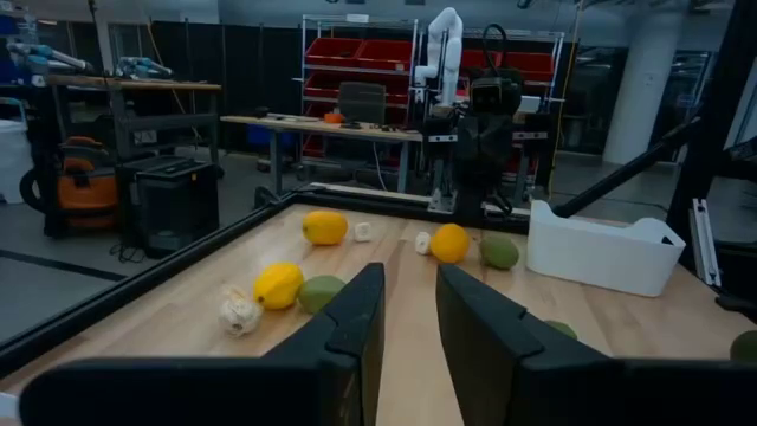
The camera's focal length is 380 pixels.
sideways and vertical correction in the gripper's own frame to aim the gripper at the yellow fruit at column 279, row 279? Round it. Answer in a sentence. It's 12 cm left and 15 cm down in the gripper's frame.
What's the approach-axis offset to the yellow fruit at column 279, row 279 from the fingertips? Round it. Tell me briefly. 27 cm or so.
